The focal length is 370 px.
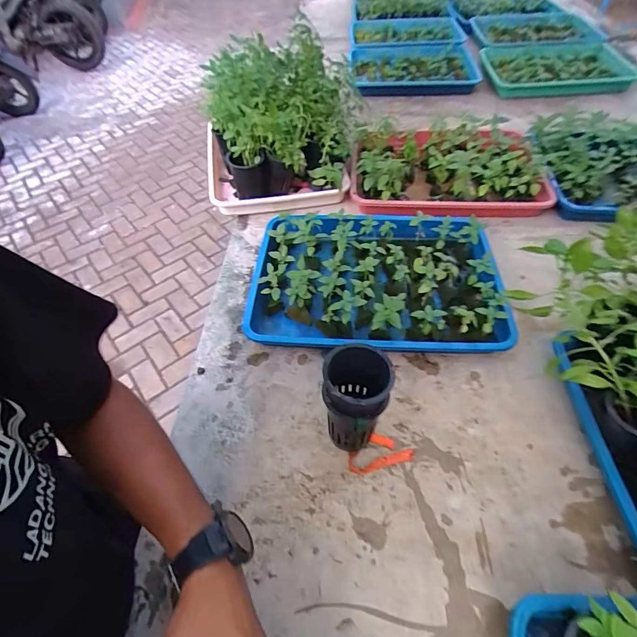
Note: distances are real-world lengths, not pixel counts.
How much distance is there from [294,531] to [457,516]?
7.54 inches

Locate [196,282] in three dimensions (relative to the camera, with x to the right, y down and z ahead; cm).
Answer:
(-65.1, -19.0, 197.2)

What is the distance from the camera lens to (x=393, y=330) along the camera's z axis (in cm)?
60.5

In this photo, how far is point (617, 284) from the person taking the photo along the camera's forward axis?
1.603 feet

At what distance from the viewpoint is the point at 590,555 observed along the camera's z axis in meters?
0.404

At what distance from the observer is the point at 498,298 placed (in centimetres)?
56.1

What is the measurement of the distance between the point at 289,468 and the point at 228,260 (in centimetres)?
41.7

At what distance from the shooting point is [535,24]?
4.463 ft

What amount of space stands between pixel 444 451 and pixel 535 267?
43.0cm

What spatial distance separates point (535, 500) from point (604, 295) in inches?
10.69

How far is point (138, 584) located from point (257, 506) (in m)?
0.144

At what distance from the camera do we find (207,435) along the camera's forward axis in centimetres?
50.9

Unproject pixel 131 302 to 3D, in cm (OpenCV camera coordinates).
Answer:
(-98.0, -8.2, 194.1)

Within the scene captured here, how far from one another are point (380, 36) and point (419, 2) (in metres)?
0.323

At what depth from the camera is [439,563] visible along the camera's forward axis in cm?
40.6

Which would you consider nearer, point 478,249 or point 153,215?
point 478,249

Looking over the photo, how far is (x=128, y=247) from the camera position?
2211mm

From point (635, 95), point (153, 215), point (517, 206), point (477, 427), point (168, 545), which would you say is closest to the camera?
point (168, 545)

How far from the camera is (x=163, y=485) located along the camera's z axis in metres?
0.346

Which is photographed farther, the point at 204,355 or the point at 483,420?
the point at 204,355

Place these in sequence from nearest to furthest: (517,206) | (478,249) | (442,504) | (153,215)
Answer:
(442,504), (478,249), (517,206), (153,215)

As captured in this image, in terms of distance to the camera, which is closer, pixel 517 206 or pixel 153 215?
pixel 517 206

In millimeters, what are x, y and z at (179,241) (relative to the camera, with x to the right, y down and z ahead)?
(-830, -456, 2203)
